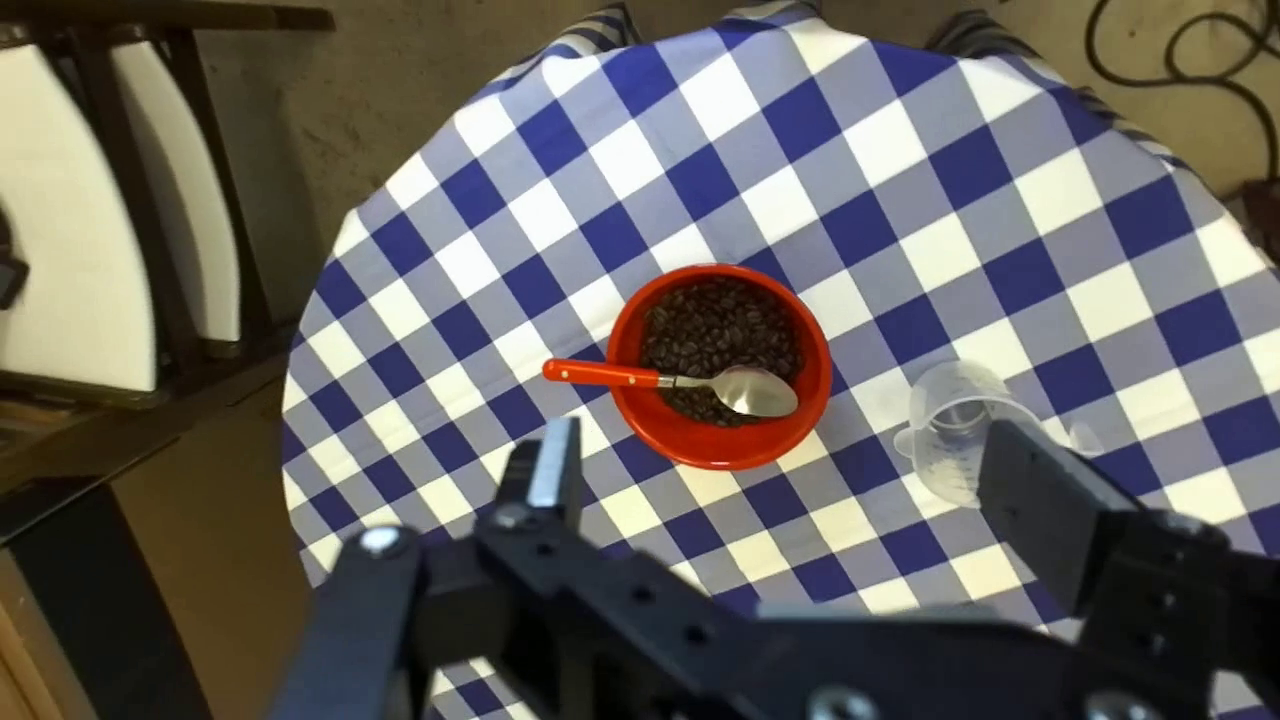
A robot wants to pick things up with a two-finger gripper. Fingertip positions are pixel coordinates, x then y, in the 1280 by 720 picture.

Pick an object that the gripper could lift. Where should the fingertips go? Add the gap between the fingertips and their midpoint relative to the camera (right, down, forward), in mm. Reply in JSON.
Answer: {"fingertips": [[952, 355], [958, 413]], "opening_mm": 46, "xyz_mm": [226, 18, 525]}

